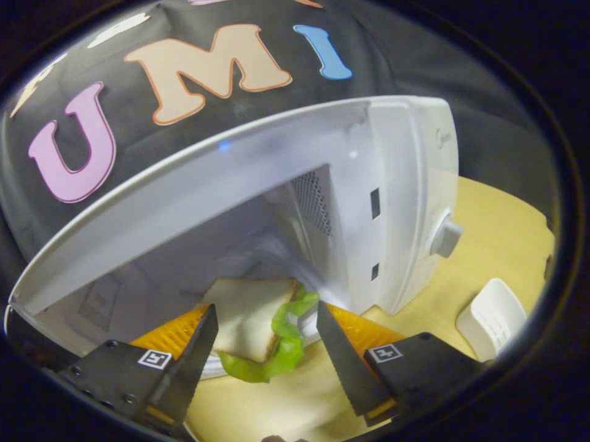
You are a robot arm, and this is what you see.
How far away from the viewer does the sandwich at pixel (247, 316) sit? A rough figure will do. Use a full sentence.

The range from the camera to the sandwich at pixel (247, 316) is 164 millimetres.

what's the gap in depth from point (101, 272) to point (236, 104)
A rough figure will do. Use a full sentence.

Along the depth axis, point (236, 104) lies beyond point (101, 272) by 303 millimetres.

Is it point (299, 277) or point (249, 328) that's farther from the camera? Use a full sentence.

Of point (299, 277) and point (249, 328), the one farther from the camera is point (299, 277).

